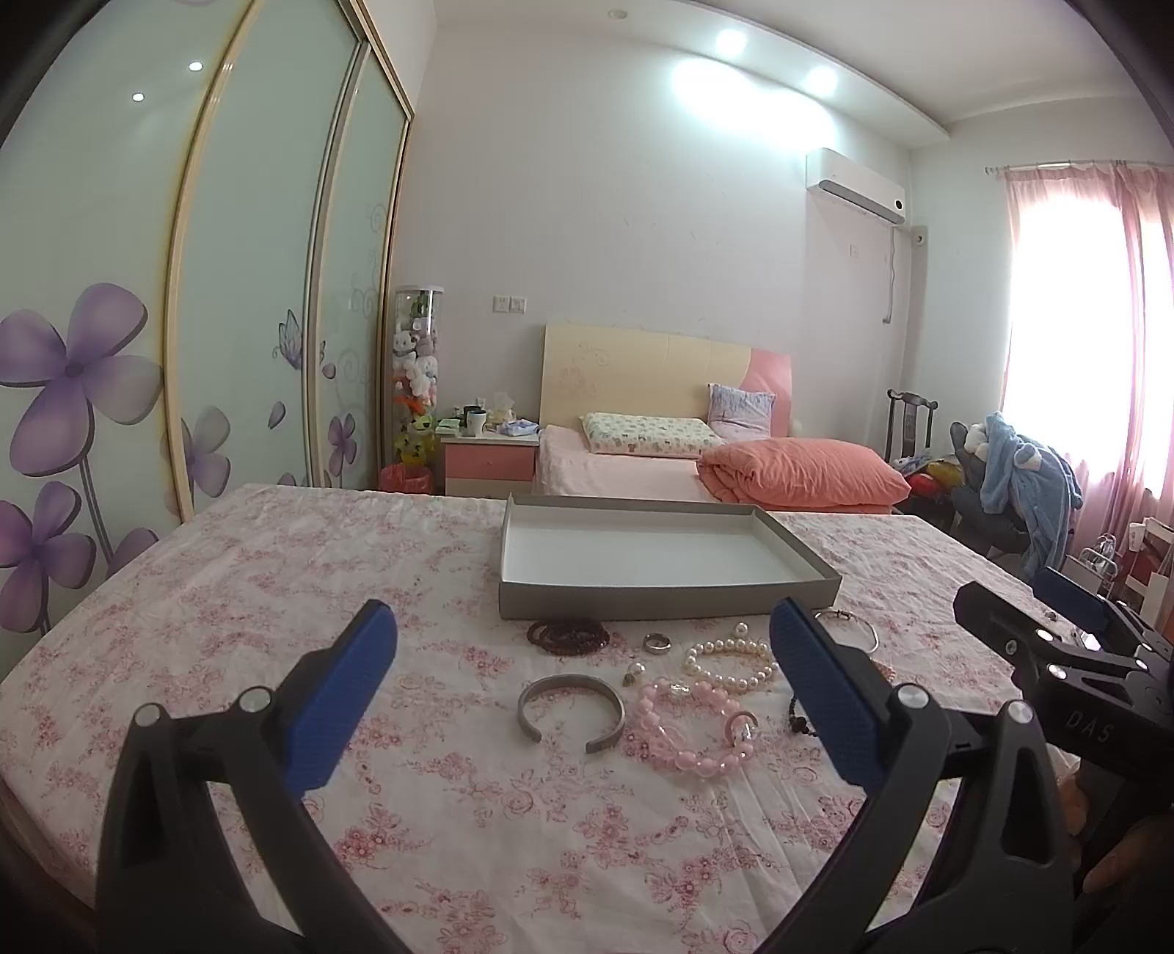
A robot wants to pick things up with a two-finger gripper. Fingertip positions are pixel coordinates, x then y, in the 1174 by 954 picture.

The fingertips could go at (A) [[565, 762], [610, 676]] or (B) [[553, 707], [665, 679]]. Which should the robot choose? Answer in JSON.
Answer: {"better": "A", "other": "blocked"}

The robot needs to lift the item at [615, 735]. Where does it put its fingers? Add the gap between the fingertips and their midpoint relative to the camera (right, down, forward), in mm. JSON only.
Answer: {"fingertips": [[503, 718], [627, 696]], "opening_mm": 85, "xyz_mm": [-11, 147, 261]}

